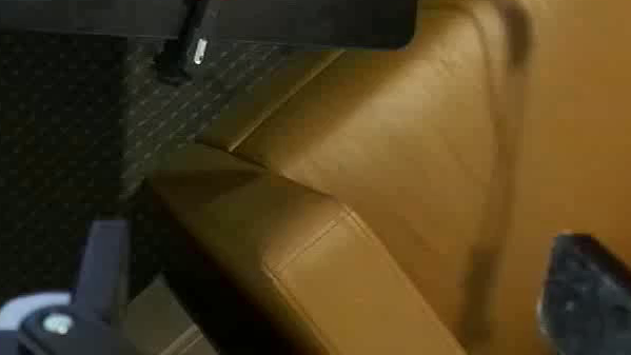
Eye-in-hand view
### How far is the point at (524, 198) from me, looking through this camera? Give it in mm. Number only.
1045

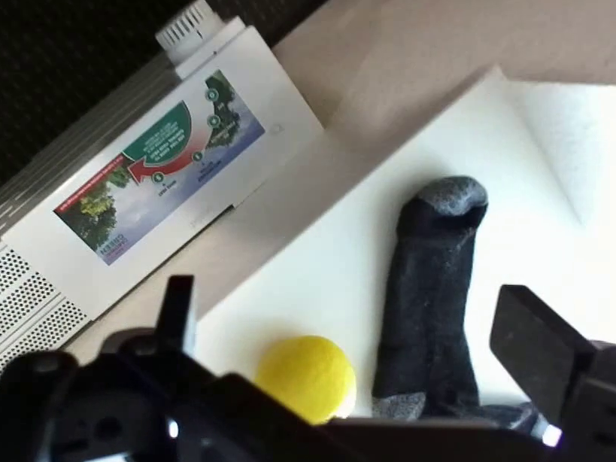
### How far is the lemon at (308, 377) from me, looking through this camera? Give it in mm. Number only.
374

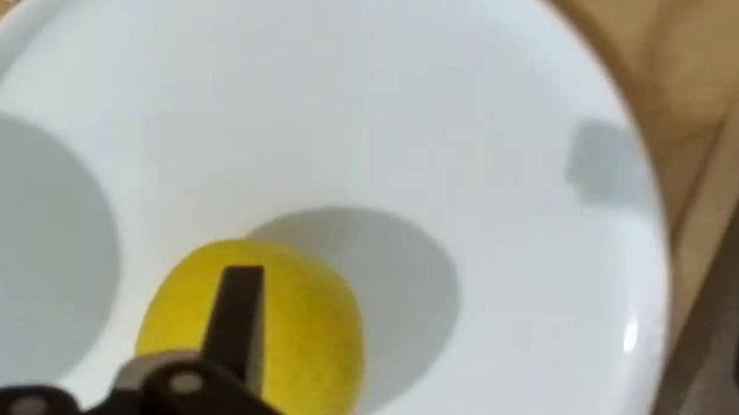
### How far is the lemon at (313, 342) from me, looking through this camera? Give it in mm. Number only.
243

